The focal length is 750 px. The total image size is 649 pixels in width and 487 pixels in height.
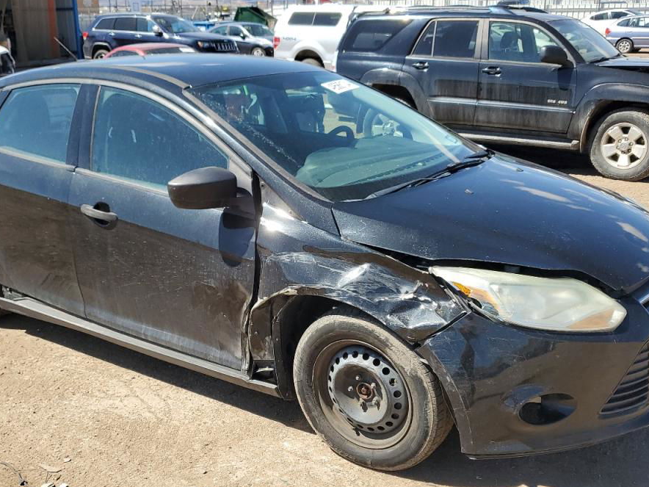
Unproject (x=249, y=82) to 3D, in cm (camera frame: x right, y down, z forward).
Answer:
(-39, -82, 386)

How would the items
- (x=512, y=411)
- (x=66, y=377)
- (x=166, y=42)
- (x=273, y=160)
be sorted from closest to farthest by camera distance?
(x=512, y=411) → (x=273, y=160) → (x=66, y=377) → (x=166, y=42)

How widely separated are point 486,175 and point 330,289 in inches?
46.4

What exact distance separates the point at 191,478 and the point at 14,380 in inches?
56.6

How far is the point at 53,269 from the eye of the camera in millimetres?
3978

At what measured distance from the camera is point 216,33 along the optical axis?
27505 millimetres

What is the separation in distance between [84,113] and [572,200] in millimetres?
2445

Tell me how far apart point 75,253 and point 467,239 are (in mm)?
2033

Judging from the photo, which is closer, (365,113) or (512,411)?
(512,411)

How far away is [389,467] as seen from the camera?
3100 millimetres

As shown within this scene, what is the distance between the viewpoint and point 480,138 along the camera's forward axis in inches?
378

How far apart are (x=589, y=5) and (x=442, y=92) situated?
71.7m

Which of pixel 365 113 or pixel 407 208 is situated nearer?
pixel 407 208

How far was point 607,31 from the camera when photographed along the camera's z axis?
3062 cm

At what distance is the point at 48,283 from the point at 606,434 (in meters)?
2.85

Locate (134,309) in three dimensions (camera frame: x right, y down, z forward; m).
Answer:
(-0.93, 0.32, 3.67)

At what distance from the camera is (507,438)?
2.82 metres

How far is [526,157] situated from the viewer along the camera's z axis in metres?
10.4

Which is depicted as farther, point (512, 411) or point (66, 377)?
point (66, 377)

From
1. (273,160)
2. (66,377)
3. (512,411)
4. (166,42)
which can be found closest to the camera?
(512,411)

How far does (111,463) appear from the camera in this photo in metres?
3.27

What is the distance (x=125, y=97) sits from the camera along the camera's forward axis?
373cm

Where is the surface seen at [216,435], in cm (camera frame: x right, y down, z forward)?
(-50, 89, 348)
